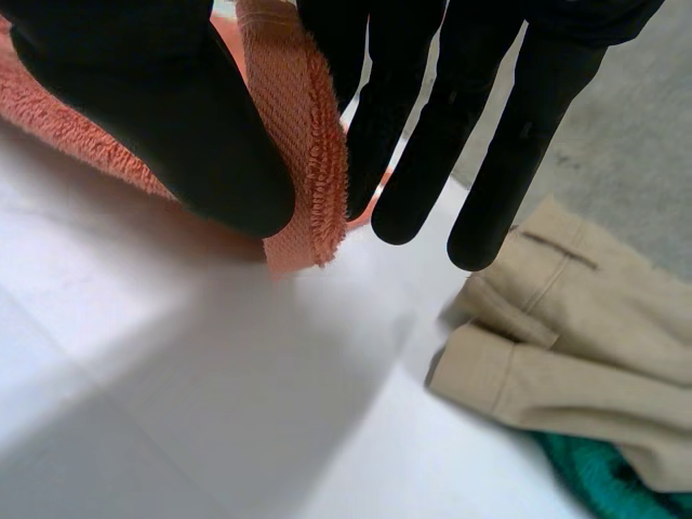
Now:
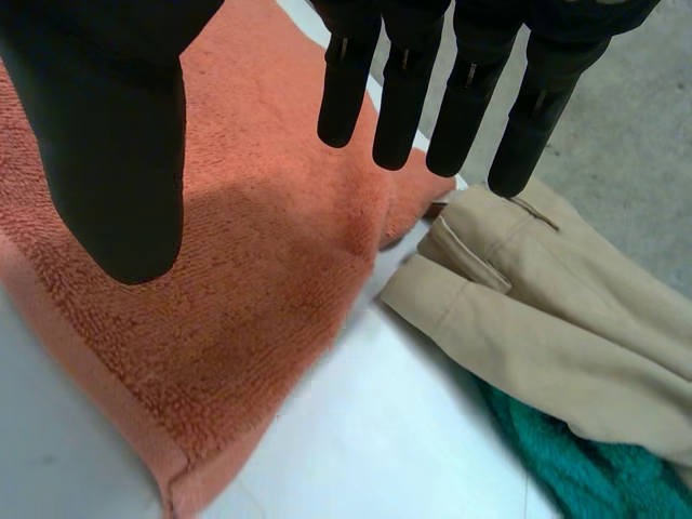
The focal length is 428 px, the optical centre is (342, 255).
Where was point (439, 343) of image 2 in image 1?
[492, 408]
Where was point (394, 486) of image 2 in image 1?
out of view
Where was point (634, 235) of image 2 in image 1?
[673, 237]
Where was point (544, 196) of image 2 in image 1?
[572, 226]
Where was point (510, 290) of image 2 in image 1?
[557, 341]
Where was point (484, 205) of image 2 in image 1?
[519, 255]
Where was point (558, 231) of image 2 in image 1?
[597, 270]
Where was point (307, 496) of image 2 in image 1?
out of view
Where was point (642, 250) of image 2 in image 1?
[685, 251]
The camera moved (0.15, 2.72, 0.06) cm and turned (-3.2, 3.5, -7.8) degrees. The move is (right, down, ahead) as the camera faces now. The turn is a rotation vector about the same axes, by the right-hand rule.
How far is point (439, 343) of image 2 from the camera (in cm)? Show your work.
Same point in image 1: (492, 408)
Lens distortion: small
Corrected for the turn = (492, 408) rotated by (3.2, -3.5, 7.8) degrees = (441, 396)
Disparity in y = 396 − 343 = 53 px
Pixels from centre = 396 − 255 = 141 px
Depth = (focal length × move down − pixels from centre × move ahead) / disparity = (428 × 2.72 − 141 × 0.06) / 53 = (1164.16 − 8.46) / 53 = 1155.7 / 53 = 21.8 cm
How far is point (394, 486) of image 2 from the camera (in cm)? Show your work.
Same point in image 1: out of view, so can't triangulate
Depth ≈ 16.8 cm
